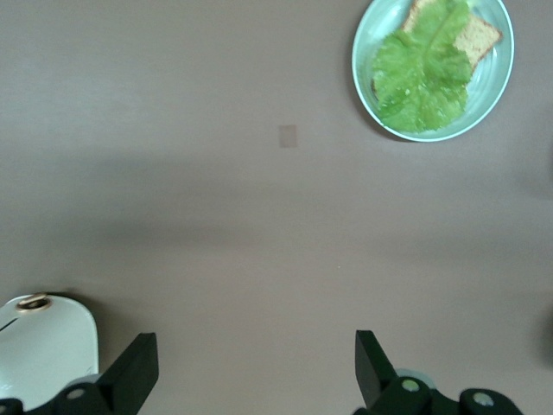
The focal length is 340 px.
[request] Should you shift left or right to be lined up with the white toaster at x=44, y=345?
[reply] left
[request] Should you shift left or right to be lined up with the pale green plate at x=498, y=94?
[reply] right
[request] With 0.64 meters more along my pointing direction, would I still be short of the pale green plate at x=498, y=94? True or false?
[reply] false
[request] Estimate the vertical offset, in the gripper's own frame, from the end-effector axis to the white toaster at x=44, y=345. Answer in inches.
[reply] down 4.7 inches
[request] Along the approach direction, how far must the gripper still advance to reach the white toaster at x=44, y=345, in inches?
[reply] 8.9 inches
